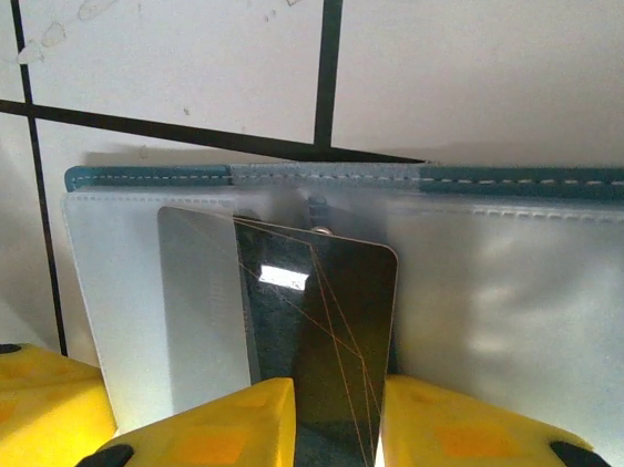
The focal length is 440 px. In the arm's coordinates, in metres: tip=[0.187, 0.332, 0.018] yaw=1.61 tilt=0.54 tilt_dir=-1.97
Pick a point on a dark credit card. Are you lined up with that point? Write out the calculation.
Dark credit card: pixel (318, 290)
Going straight down, the gripper lands at: (336, 400)
Error right in the image ≈ -0.002 m
Error up in the image ≈ 0.025 m
Image right, in the arm's axes = (cos(yaw), sin(yaw)) = (cos(1.61), sin(1.61)) = (-0.039, 0.999)
Image up, in the arm's axes = (-sin(yaw), cos(yaw)) = (-0.999, -0.039)
Move = error right · image right + error up · image up = -0.002 · (-0.039, 0.999) + 0.025 · (-0.999, -0.039) = (-0.025, -0.003) m
Target = tip + move = (0.187, 0.332) + (-0.025, -0.003) = (0.162, 0.329) m
Length of the move = √((-0.025)² + (-0.003)²) = 0.025 m
Lined up (within 0.02 m)? 0.025 ≥ 0.02, so no
